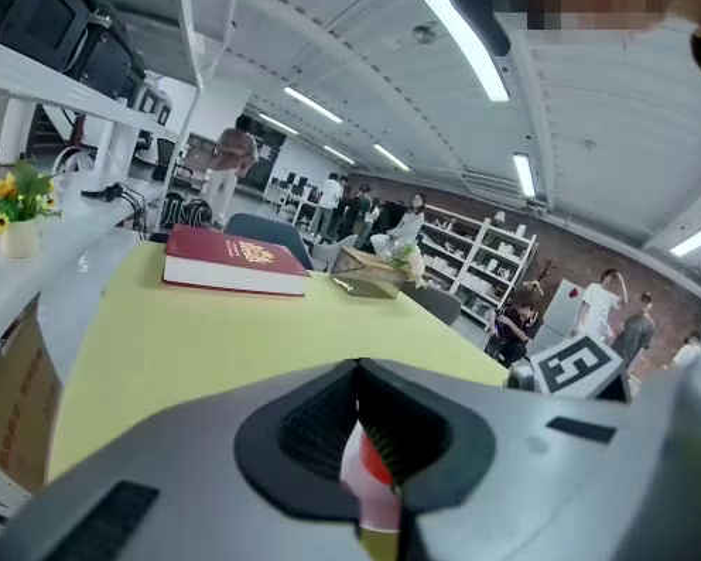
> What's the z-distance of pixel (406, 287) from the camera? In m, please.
Approximately 0.903m.
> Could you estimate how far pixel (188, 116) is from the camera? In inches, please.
Maybe 44.2in.
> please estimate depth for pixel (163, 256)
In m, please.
About 0.331m from the camera.
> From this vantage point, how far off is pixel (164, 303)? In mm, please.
247mm from the camera.
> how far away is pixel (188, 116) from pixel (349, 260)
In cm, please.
Close to 181.0cm.
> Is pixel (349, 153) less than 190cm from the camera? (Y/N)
N
